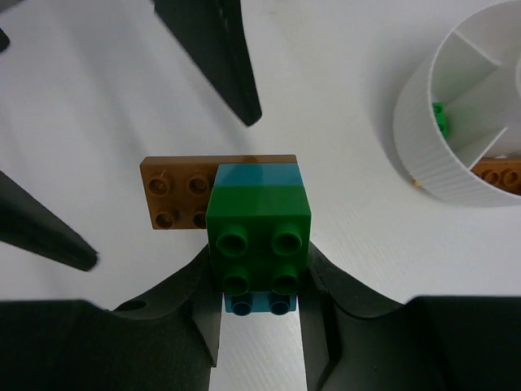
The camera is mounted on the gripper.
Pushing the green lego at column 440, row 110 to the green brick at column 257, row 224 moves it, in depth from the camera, closer
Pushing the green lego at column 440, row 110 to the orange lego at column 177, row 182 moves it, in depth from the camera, closer
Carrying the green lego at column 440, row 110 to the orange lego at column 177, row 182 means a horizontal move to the left in the frame.
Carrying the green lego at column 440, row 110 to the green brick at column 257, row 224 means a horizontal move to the left in the frame.
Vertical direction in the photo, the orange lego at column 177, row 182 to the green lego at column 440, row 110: up.
